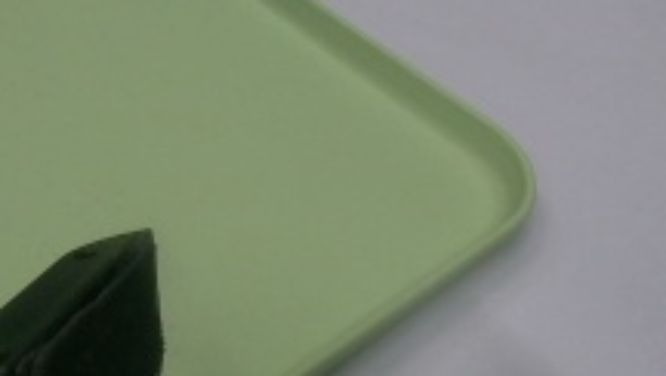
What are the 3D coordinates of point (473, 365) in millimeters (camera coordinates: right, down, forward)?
(37, 47, 172)

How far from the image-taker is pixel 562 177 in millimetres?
232

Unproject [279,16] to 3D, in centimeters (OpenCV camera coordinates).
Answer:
(-2.1, -6.9, 27.8)

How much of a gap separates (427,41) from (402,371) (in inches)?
6.36

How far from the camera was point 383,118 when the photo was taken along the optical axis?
0.784 ft

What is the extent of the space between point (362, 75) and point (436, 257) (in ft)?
0.29

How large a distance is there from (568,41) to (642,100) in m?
0.04

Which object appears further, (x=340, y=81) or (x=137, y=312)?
(x=340, y=81)

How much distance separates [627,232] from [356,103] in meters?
0.10

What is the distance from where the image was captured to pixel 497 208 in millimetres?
212

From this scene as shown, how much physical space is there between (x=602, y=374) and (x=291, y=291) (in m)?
0.09

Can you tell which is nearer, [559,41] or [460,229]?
[460,229]

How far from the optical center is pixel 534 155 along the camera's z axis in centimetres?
23.8

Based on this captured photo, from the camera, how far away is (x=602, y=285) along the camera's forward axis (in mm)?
197

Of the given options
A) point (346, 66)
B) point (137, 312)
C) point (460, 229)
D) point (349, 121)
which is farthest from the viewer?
point (346, 66)

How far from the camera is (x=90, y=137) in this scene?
0.713 ft

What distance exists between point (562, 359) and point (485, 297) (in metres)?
0.03

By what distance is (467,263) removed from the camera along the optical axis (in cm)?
18.8

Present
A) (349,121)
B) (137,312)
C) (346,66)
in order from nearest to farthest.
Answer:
(137,312), (349,121), (346,66)

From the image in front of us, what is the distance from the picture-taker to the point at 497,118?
25.2cm

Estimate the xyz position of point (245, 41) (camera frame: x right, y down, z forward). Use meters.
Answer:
(-0.033, -0.056, 0.265)

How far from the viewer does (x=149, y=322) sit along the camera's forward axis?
0.09m

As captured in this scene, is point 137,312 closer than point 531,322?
Yes
